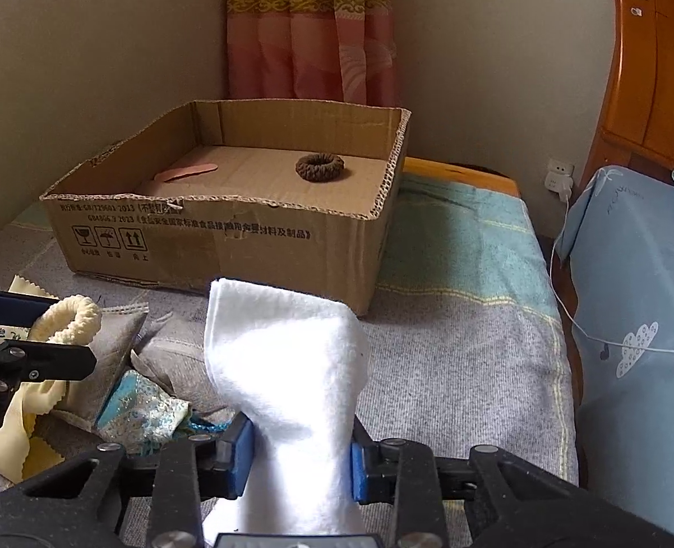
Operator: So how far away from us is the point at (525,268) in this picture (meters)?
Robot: Its depth is about 0.32 m.
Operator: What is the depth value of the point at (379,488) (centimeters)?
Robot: About 9 cm from the camera.
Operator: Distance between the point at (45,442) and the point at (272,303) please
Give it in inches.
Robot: That's roughly 7 in.
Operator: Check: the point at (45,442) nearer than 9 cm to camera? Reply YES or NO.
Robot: NO.
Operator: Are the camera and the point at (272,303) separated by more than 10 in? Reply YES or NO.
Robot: NO.
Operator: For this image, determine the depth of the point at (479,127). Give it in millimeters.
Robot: It's about 1147 mm away.
